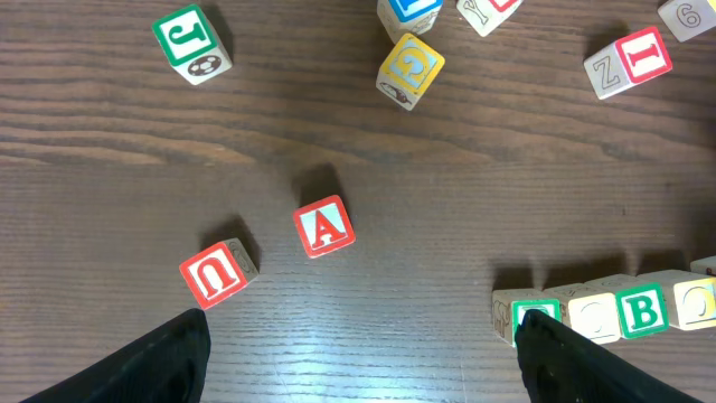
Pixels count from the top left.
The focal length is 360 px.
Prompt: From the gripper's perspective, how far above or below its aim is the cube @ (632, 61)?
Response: In the eye-in-hand camera, the up/down gap between the gripper's aim and the cube @ (632, 61) is 5.3 cm up.

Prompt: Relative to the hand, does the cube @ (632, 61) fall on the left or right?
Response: In this image, the cube @ (632, 61) sits on the gripper's right.

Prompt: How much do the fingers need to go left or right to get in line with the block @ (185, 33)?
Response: In the left-right direction, the block @ (185, 33) is displaced from the claw by 10.4 cm to the left.

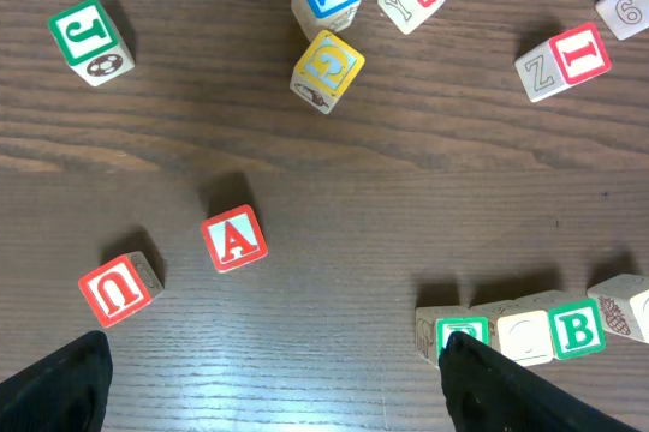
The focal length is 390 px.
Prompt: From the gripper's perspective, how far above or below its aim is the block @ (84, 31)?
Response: In the eye-in-hand camera, the up/down gap between the gripper's aim and the block @ (84, 31) is 7.0 cm up.

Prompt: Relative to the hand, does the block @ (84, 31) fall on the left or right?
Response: In this image, the block @ (84, 31) sits on the gripper's left.

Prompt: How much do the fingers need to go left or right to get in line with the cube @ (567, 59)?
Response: In the left-right direction, the cube @ (567, 59) is displaced from the claw by 17.0 cm to the right.

